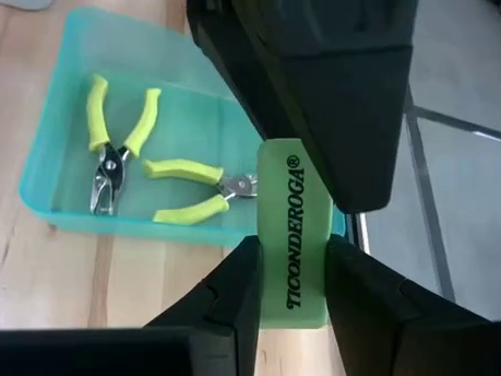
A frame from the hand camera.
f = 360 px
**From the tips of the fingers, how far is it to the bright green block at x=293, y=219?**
0.6 inches.

